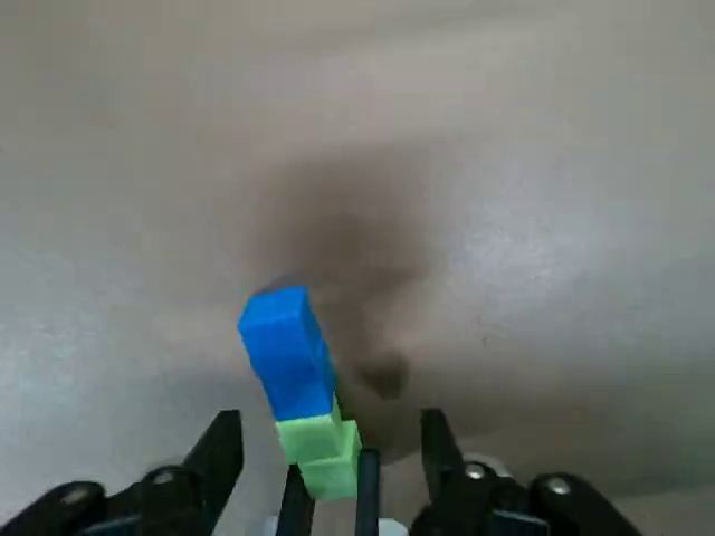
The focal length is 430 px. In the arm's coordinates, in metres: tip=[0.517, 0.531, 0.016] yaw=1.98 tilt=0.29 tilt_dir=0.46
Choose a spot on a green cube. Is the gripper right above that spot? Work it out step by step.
Green cube: pixel (323, 456)
Spot straight below the gripper: (335, 421)
Error right in the image ≈ -0.002 m
Error up in the image ≈ 0.004 m
Image right, in the arm's axes = (cos(yaw), sin(yaw)) = (cos(1.98), sin(1.98)) = (-0.398, 0.917)
Image up, in the arm's axes = (-sin(yaw), cos(yaw)) = (-0.917, -0.398)
Move = error right · image right + error up · image up = -0.002 · (-0.398, 0.917) + 0.004 · (-0.917, -0.398) = (-0.003, -0.003) m
Target = tip + move = (0.517, 0.531) + (-0.003, -0.003) = (0.514, 0.528) m
Distance to move = √((-0.003)² + (-0.003)²) = 0.004 m
Lined up (within 0.02 m)? 0.004 < 0.02, so yes
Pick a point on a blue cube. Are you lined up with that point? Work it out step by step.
Blue cube: pixel (288, 353)
Spot straight below the gripper: (335, 421)
Error right in the image ≈ -0.010 m
Error up in the image ≈ 0.042 m
Image right, in the arm's axes = (cos(yaw), sin(yaw)) = (cos(1.98), sin(1.98)) = (-0.398, 0.917)
Image up, in the arm's axes = (-sin(yaw), cos(yaw)) = (-0.917, -0.398)
Move = error right · image right + error up · image up = -0.010 · (-0.398, 0.917) + 0.042 · (-0.917, -0.398) = (-0.035, -0.026) m
Target = tip + move = (0.517, 0.531) + (-0.035, -0.026) = (0.482, 0.505) m
Distance to move = √((-0.035)² + (-0.026)²) = 0.044 m
Lined up (within 0.02 m)? 0.044 ≥ 0.02, so no
